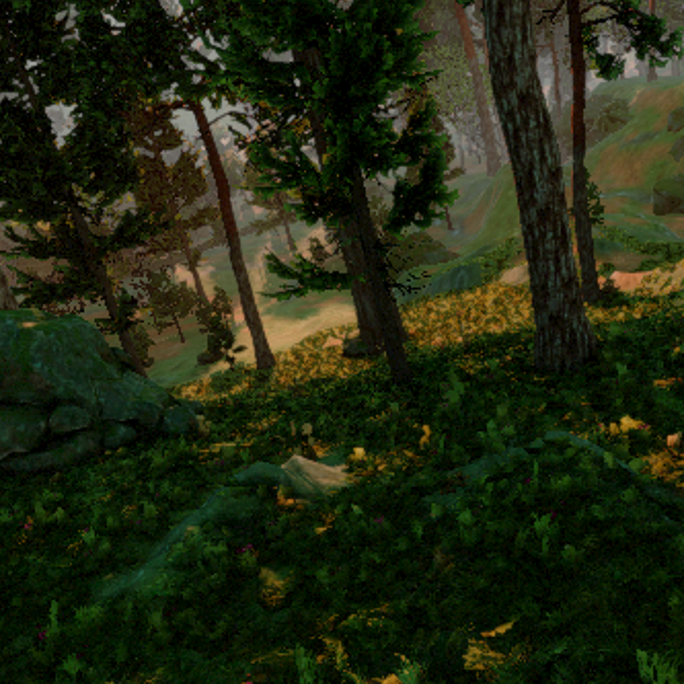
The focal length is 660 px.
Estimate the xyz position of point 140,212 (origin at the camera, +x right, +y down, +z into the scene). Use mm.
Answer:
(-9880, -6727, 35373)

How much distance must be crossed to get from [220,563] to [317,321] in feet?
127

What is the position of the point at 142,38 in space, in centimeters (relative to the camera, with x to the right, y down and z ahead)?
(-747, -1184, 2633)

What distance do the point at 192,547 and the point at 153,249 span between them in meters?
60.1

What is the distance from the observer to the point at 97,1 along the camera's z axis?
27295 millimetres

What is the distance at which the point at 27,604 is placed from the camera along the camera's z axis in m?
8.54

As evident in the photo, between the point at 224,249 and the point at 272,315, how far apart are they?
1148 inches

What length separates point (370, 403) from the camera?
15.0m

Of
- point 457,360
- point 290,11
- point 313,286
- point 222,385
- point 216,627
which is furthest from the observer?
point 222,385

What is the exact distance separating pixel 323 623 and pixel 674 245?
3356cm

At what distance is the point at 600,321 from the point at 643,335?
6.63m

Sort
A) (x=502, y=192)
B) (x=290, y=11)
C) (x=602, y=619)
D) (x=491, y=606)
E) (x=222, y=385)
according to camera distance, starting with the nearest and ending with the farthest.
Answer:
(x=602, y=619) → (x=491, y=606) → (x=290, y=11) → (x=222, y=385) → (x=502, y=192)

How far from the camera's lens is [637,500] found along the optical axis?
619 cm

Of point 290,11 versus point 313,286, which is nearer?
point 290,11

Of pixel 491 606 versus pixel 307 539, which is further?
pixel 307 539

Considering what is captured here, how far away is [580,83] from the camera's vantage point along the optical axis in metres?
21.5

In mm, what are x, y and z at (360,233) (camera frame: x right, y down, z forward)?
(513, -2523, 15061)

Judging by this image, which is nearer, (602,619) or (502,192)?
(602,619)

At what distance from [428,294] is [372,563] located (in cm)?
3221

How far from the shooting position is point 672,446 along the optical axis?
8.29m

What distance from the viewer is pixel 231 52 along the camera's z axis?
13382 millimetres

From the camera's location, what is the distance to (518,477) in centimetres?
720

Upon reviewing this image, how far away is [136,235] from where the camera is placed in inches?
1320
